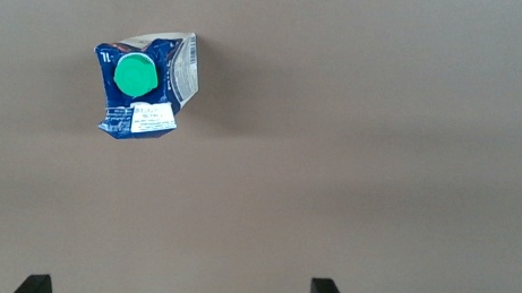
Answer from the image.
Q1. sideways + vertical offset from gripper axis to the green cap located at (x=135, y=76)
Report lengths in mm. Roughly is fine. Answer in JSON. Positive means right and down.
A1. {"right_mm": -49, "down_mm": -80}

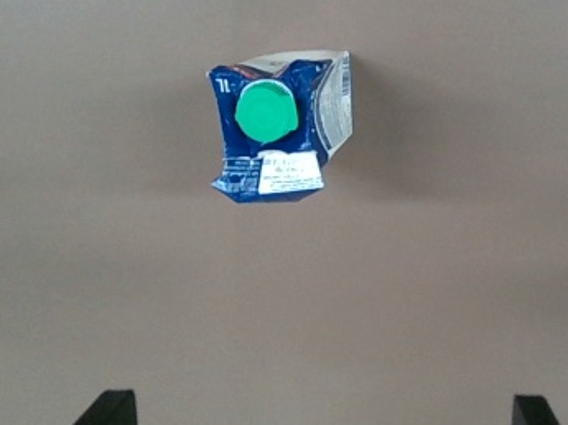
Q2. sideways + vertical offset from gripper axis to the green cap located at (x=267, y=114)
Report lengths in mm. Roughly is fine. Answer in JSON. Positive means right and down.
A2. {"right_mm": -44, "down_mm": -73}

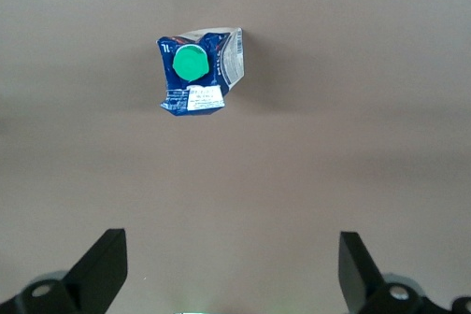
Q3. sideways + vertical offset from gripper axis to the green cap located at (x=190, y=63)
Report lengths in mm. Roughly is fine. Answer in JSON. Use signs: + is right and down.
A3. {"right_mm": -53, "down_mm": -82}

